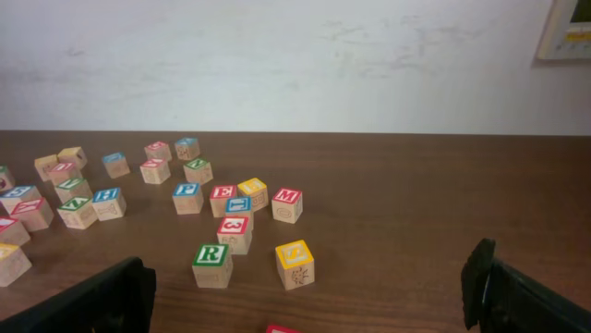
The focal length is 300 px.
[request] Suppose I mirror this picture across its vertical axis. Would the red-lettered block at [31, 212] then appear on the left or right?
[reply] right
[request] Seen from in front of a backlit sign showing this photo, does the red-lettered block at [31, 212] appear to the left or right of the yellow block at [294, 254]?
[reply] left
